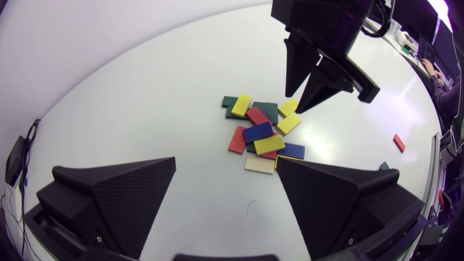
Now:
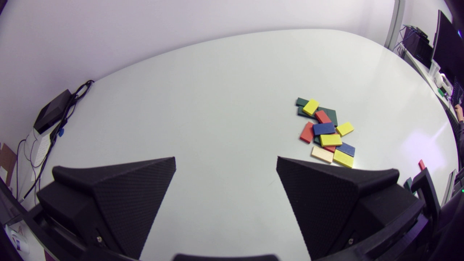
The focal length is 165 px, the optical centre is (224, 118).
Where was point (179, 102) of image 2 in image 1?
[105, 129]
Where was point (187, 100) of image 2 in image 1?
[111, 125]
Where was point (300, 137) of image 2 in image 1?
[229, 149]
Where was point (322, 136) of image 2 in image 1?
[257, 142]
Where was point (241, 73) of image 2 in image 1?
[162, 80]
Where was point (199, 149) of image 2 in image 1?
hidden
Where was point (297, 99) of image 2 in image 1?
[224, 98]
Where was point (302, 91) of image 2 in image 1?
[230, 86]
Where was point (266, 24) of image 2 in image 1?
[195, 13]
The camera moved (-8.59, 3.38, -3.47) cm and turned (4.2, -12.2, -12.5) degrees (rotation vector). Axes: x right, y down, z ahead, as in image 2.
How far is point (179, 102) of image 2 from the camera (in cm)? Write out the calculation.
Match in image 1: (105, 129)
Lens distortion: too large to triangulate
Depth ~ 35.5 cm
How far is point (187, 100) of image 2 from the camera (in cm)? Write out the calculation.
Match in image 1: (111, 125)
Lens distortion: too large to triangulate
Depth ~ 35.6 cm
